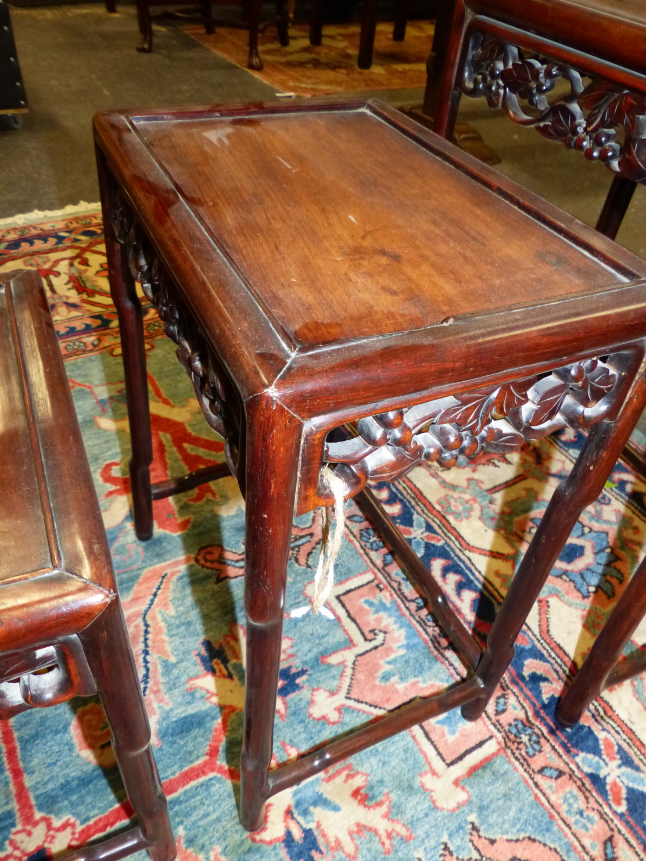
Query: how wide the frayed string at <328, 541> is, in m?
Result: 0.015 m.
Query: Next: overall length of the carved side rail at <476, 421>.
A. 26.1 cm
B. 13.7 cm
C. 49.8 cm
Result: A. 26.1 cm
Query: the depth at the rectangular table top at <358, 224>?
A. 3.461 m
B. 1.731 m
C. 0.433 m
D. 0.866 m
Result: D. 0.866 m
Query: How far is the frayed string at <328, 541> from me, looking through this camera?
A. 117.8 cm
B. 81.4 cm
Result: B. 81.4 cm
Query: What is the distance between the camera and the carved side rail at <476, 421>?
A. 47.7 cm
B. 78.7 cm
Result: B. 78.7 cm
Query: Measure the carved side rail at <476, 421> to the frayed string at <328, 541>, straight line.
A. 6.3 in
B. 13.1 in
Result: A. 6.3 in
